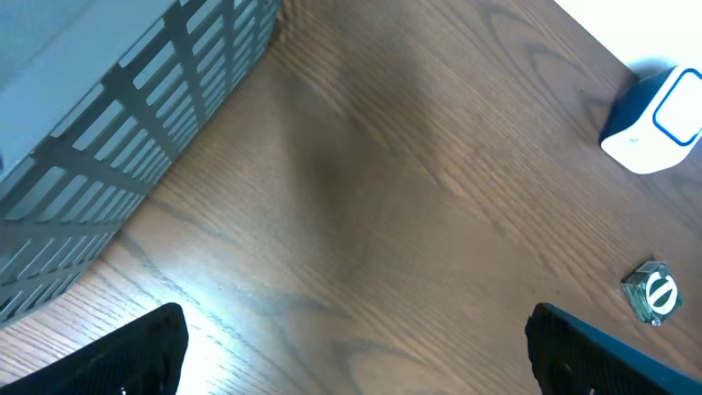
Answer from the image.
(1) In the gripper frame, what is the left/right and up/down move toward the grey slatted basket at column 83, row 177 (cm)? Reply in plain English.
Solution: The offset is 14.1 cm left and 0.1 cm up.
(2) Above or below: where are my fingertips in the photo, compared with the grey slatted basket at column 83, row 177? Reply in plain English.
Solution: The fingertips appear below the grey slatted basket at column 83, row 177 in the photo.
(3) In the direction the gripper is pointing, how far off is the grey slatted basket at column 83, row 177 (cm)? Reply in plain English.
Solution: The grey slatted basket at column 83, row 177 is 9.9 cm ahead.
